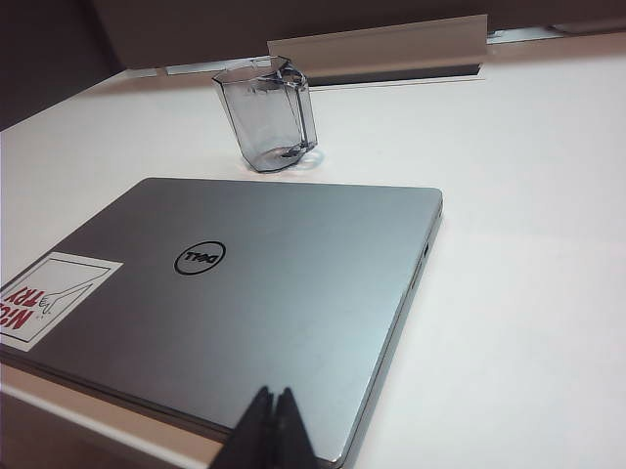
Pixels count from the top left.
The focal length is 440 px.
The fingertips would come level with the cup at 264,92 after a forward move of 37.5 centimetres.
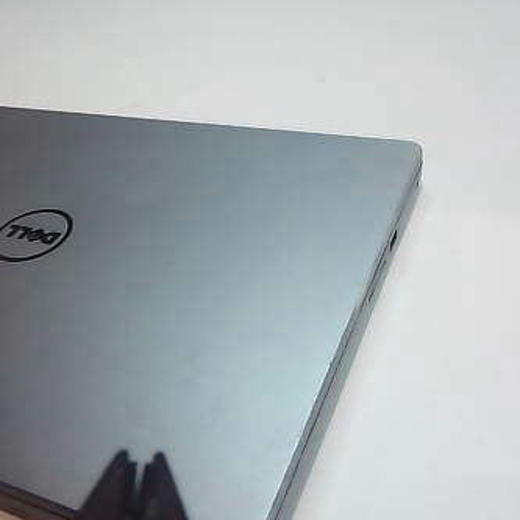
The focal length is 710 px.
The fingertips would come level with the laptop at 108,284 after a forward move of 17.2 centimetres.
